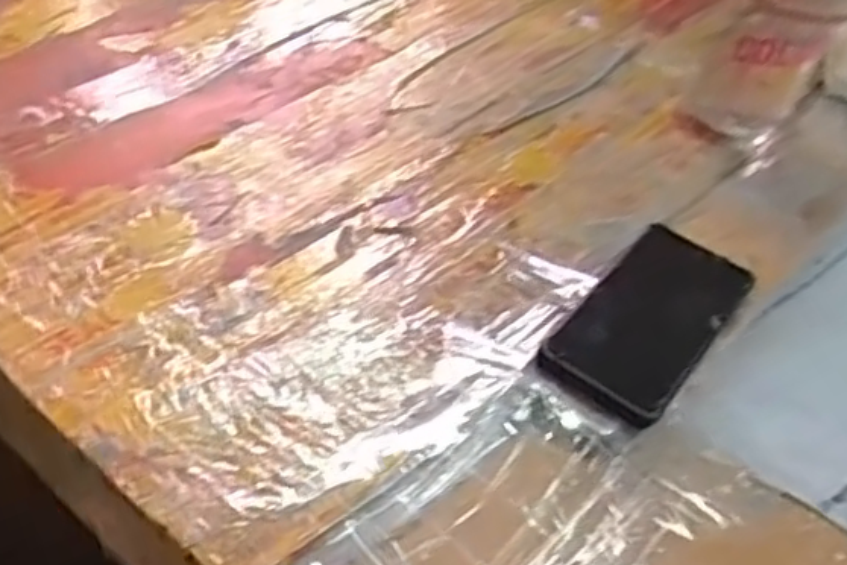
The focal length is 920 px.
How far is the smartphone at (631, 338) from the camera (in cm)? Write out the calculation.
Edge pixels: (699, 245), (586, 401)
Physical size parallel to the image plane ≈ 12.0 cm
Apparent size = √((699 − 586)² + (401 − 245)²) = 193 px
Depth = focal length × physical size ÷ apparent size = 920 × 12.0 ÷ 193 = 57.2 cm
